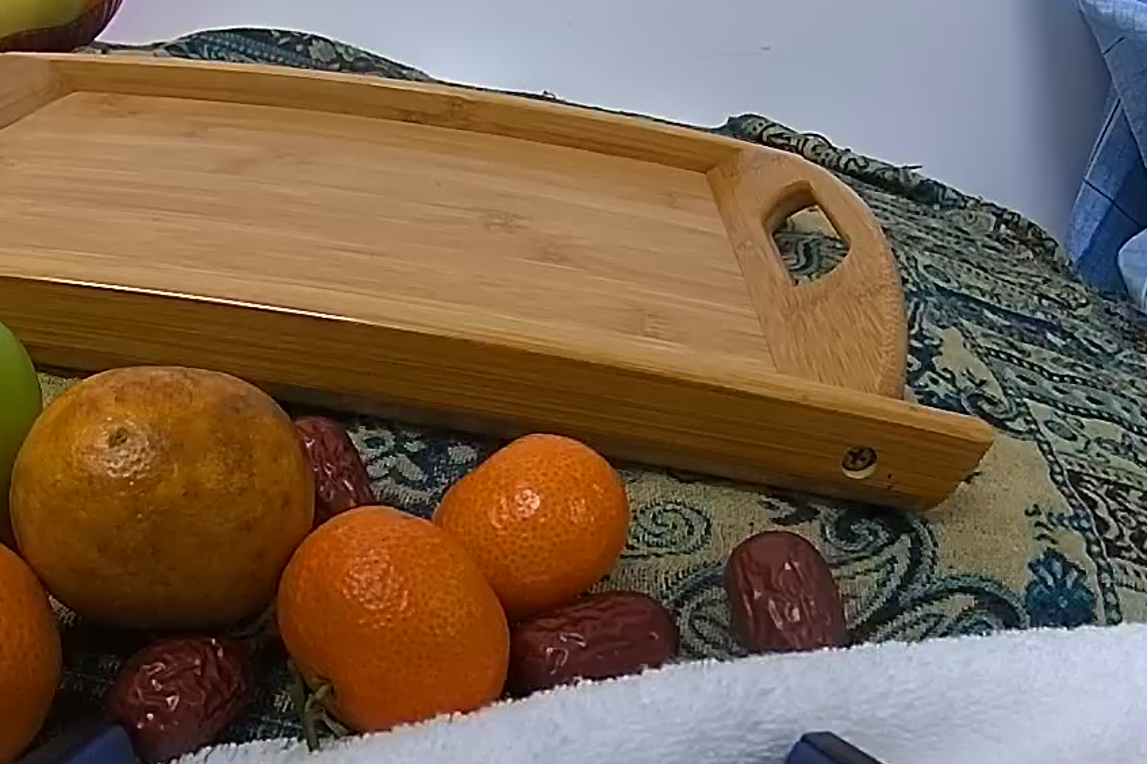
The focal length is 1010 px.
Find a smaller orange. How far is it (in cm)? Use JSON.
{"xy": [543, 511], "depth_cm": 17.5}
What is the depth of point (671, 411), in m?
0.216
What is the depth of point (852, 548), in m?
0.217
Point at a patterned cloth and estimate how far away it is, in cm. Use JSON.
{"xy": [1113, 499], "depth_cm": 25.3}
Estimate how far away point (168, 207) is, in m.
0.308
